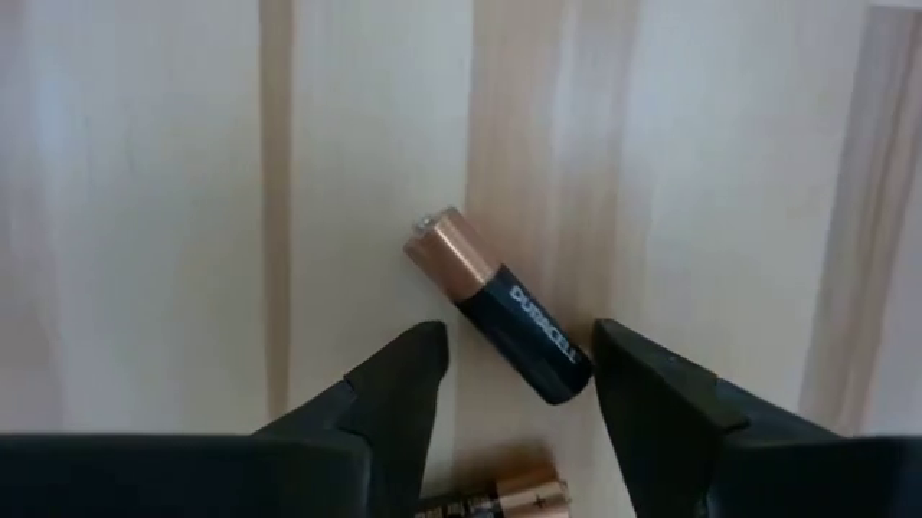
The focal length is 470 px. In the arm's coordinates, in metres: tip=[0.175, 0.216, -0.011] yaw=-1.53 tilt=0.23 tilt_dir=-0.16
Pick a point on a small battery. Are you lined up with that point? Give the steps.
Small battery: at (447, 246)
Going straight down, the gripper lands at: (514, 339)
Error right in the picture ≈ -0.015 m
Error up in the picture ≈ 0.024 m
Picture right, in the arm's axes = (cos(yaw), sin(yaw)) = (cos(-1.53), sin(-1.53)) = (0.041, -0.999)
Picture up, in the arm's axes = (-sin(yaw), cos(yaw)) = (0.999, 0.041)
Move = error right * picture right + error up * picture up = -0.015 * (0.041, -0.999) + 0.024 * (0.999, 0.041) = (0.023, 0.016) m
Target = tip + move = (0.175, 0.216) + (0.023, 0.016) = (0.198, 0.232) m
Distance to move = sqrt(0.023^2 + 0.016^2) = 0.028 m
Lined up (within 0.02 m)? 0.028 >= 0.02, so no
